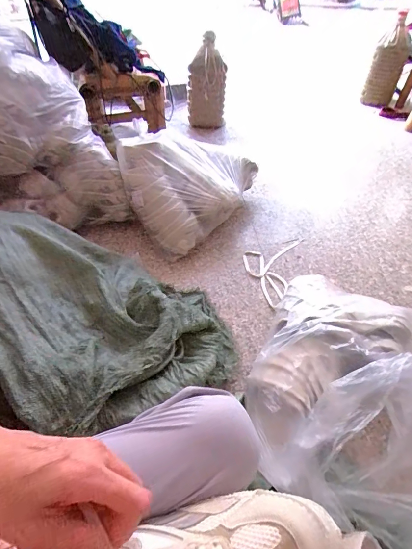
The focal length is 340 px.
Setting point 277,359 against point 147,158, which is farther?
point 147,158

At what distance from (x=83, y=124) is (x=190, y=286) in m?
0.616

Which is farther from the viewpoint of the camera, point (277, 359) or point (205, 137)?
point (205, 137)

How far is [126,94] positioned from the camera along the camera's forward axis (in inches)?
55.47

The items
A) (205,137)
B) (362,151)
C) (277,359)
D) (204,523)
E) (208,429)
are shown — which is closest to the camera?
(204,523)

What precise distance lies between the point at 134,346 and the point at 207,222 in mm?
495

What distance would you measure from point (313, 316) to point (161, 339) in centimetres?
35.3

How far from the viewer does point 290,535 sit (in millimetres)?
267

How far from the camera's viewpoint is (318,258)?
1125 millimetres

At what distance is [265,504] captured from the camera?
0.295 m

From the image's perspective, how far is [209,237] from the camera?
3.909ft

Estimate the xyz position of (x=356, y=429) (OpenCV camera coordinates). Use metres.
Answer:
(0.249, 0.256, 0.559)

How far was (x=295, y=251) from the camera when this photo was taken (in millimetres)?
1142

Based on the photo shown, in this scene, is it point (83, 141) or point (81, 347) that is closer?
point (81, 347)

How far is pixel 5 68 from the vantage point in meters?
0.840

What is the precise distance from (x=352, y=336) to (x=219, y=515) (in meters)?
0.470

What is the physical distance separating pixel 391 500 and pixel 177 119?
171.4cm

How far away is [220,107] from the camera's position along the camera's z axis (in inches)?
66.79

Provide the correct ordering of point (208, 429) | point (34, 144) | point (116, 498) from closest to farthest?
point (116, 498)
point (208, 429)
point (34, 144)

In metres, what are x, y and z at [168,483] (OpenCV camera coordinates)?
(-0.034, 0.192, 0.310)

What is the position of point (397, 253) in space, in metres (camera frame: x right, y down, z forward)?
(0.638, -0.070, 1.128)

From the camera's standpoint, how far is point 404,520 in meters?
0.593

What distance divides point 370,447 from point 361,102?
190.9 cm
